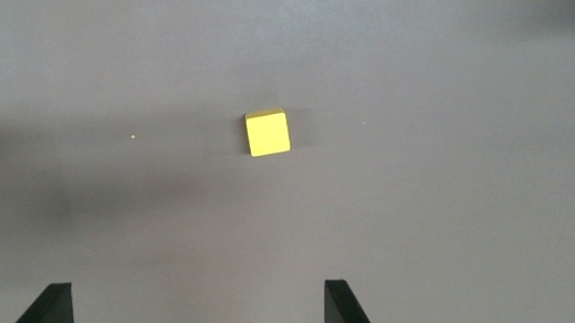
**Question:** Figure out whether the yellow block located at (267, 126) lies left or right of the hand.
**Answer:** Right

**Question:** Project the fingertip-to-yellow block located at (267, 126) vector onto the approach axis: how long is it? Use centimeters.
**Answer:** Approximately 37.6 centimeters

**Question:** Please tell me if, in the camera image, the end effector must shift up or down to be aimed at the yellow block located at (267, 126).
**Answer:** Up

